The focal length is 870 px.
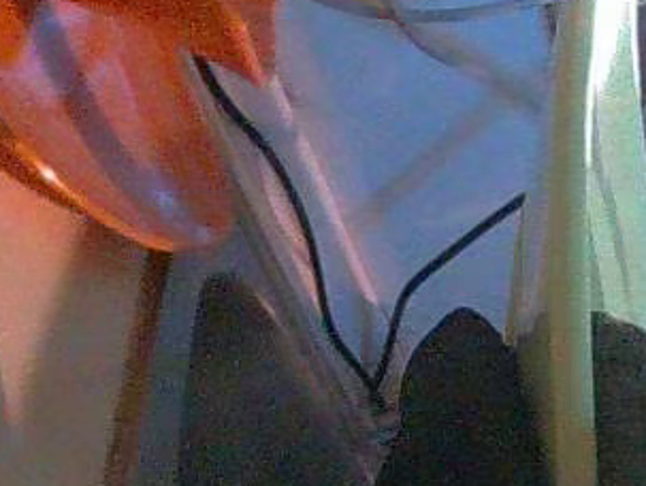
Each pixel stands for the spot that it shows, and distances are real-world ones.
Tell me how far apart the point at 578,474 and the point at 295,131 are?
0.458m

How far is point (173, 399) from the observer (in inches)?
10.35

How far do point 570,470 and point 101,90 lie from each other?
256mm

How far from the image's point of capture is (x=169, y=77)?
34.0 centimetres

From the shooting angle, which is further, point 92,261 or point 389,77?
point 389,77

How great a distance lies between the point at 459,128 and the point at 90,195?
1.063 feet

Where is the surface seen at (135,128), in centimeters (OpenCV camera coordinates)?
(-6.2, -3.8, 30.8)

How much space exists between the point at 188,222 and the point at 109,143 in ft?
0.114

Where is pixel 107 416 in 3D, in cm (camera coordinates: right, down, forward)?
(-5.2, 4.3, 22.1)

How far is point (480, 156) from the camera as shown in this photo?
52.4cm

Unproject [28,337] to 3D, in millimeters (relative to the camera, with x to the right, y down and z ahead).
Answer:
(-63, 21, 199)

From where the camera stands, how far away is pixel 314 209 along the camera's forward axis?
0.540 metres

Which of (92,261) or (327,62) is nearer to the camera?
(92,261)

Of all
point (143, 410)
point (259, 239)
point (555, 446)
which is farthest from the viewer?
point (259, 239)

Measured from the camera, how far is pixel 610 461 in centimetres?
6.4

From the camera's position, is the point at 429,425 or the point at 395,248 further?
the point at 395,248

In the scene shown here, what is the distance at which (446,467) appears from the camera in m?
0.065

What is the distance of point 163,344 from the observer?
0.895 feet

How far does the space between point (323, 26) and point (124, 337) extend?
277mm

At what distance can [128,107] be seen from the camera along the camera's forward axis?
311 millimetres

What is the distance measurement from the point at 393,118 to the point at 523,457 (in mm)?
456

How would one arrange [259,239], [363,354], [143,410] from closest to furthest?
[143,410] < [259,239] < [363,354]

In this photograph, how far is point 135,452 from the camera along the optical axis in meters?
0.228
